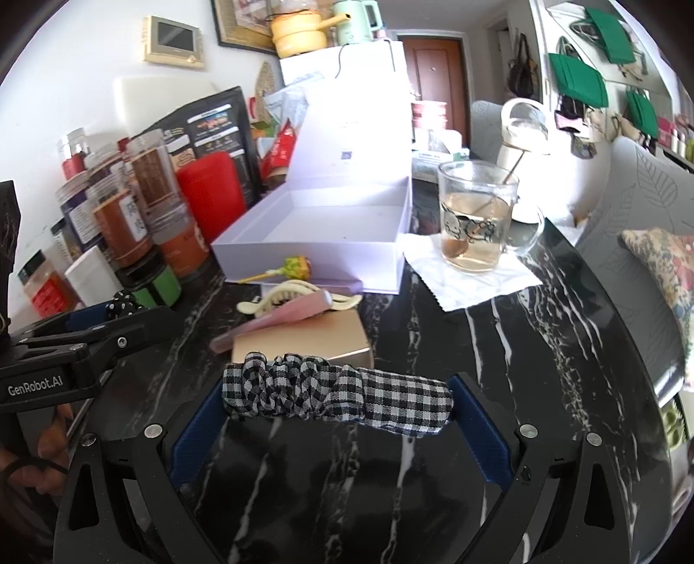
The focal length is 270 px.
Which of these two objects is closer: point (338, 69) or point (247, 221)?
point (247, 221)

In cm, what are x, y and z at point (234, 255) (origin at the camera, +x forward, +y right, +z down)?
(29.7, -12.7, -4.8)

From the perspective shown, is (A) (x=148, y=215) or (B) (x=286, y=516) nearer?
(B) (x=286, y=516)

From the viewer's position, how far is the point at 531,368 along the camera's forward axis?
17.3cm

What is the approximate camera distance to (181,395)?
0.205 metres

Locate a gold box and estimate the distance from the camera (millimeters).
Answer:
(303, 342), 187 millimeters

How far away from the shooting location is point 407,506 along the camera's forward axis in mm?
121

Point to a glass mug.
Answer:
(478, 226)

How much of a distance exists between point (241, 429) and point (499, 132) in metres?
0.925

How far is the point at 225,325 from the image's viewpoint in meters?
0.269

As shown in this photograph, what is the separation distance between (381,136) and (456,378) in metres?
0.441

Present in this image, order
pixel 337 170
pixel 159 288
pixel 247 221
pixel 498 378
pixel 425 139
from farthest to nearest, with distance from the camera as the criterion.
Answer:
pixel 425 139, pixel 337 170, pixel 247 221, pixel 159 288, pixel 498 378

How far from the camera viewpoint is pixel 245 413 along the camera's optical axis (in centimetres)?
9.4

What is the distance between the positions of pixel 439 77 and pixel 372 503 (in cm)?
413.9

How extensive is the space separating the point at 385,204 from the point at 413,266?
177mm

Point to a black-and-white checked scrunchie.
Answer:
(390, 401)

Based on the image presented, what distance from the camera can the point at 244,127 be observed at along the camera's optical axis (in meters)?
0.412

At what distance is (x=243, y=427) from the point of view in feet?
0.583

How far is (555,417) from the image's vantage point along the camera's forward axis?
0.135 m

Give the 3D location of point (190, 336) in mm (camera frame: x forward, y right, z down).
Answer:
(264, -169, 46)
